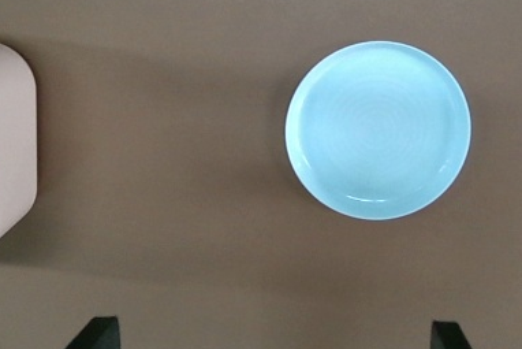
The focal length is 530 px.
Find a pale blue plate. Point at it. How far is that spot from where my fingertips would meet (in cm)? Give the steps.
Where the fingertips would meet: pixel (280, 333), depth ~ 16.4 cm
Pale blue plate: pixel (376, 127), depth ~ 53.7 cm
Ahead = object depth - fingertip depth = 53.7 - 16.4 = 37.3 cm
Right of the fingertips ~ 7.3 cm
Down from the fingertips ~ -7.2 cm
Total distance = sqrt(ahead**2 + right**2 + down**2) = sqrt(37.3**2 + 7.3**2 + (-7.2)**2) = 38.7 cm
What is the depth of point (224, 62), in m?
0.53
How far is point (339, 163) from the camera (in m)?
0.55
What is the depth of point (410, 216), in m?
0.57
